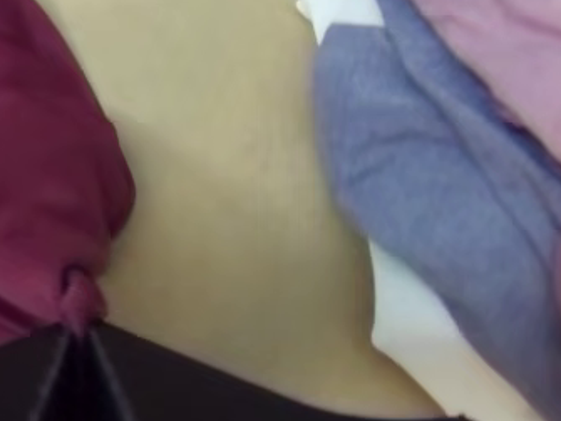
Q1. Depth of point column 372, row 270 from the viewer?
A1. 0.296 metres, roughly.

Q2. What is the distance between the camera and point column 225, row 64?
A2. About 0.292 metres.

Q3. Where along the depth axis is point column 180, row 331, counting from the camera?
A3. Its depth is about 0.261 metres.

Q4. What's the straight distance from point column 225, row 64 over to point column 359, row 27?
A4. Roughly 0.073 metres in a straight line.

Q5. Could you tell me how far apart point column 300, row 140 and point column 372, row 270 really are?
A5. Close to 0.076 metres.

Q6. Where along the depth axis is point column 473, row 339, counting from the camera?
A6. 0.235 metres from the camera.

